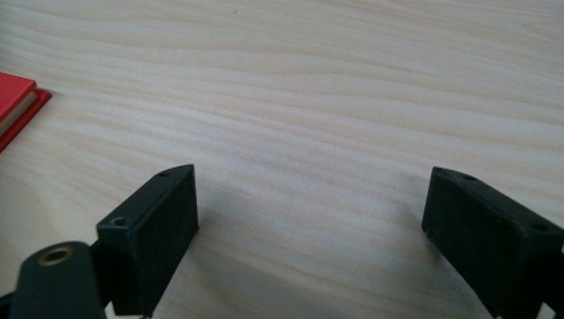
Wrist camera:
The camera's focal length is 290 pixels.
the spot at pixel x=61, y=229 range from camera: 0.100 meters
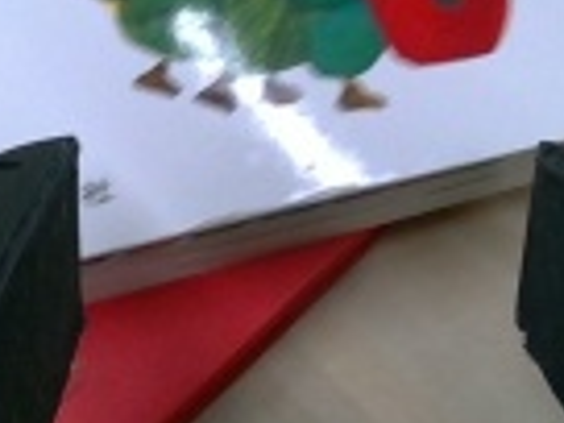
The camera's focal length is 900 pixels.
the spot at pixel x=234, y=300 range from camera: 0.132 meters
